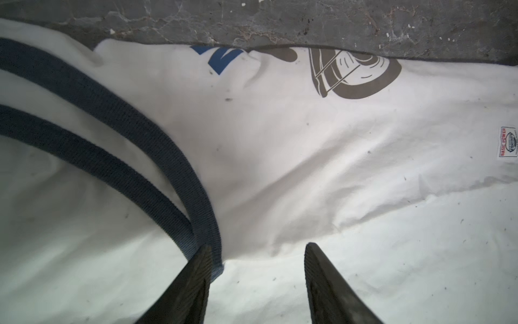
Operator: Which border of the image, right or left, is nearer to the white cloth seen at <380, 176>?
Robot: right
Operator: If this image were spun half a turn, would the gripper appear right of the navy strap seen at <112, 108>?
Robot: no
